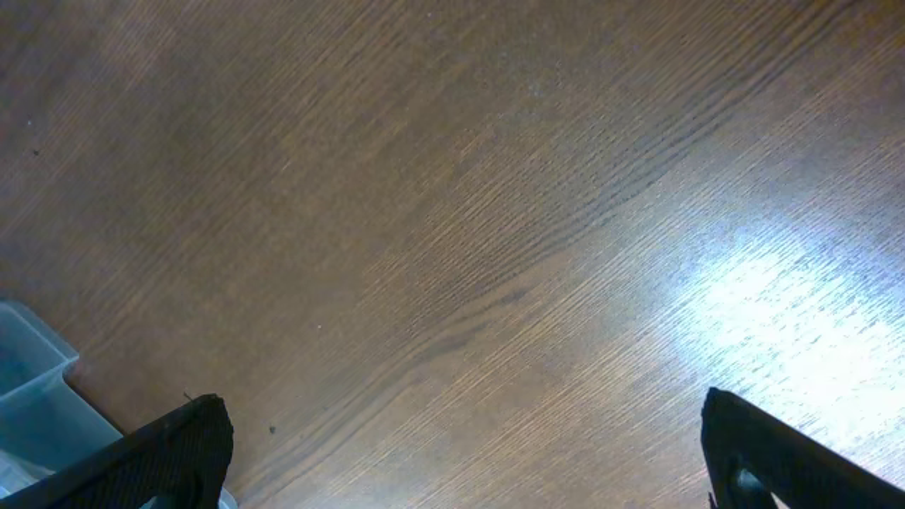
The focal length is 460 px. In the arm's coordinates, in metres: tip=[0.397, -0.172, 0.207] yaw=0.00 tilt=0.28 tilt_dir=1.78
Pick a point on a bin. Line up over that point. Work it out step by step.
Bin: at (28, 373)
Spot straight below the gripper: (468, 254)
Error right in the image ≈ -0.321 m
Error up in the image ≈ -0.094 m
Image right, in the arm's axes = (cos(yaw), sin(yaw)) = (cos(0.00), sin(0.00)) = (1.000, 0.000)
Image up, in the arm's axes = (-sin(yaw), cos(yaw)) = (0.000, 1.000)
Move = error right × image right + error up × image up = -0.321 × (1.000, 0.000) + (-0.094) × (0.000, 1.000) = (-0.321, -0.094) m
Goal = tip + move = (0.397, -0.172) + (-0.321, -0.094) = (0.076, -0.266) m
Distance to move = √((-0.321)² + (-0.094)²) = 0.334 m
Lined up to begin with (within 0.02 m)? 0.334 ≥ 0.02, so no
